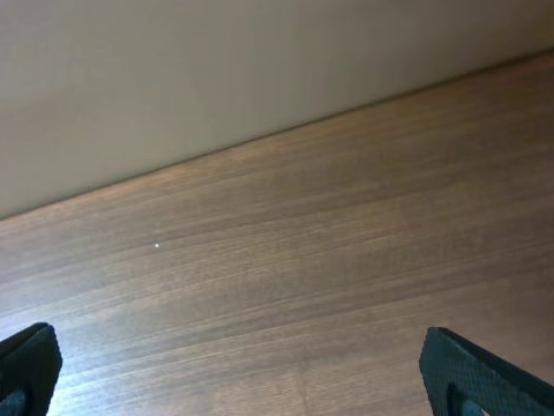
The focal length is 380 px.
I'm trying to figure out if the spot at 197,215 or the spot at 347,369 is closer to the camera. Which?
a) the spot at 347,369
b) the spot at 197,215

a) the spot at 347,369

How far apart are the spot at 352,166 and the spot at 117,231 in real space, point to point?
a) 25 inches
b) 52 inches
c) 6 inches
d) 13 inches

d) 13 inches

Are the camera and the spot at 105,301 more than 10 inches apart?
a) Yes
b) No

a) Yes

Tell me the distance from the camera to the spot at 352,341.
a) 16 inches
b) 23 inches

a) 16 inches

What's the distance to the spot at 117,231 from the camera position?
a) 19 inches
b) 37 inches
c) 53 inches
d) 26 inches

a) 19 inches

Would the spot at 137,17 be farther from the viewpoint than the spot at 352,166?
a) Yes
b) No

b) No

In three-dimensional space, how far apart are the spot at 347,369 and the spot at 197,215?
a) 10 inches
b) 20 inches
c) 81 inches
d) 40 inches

a) 10 inches

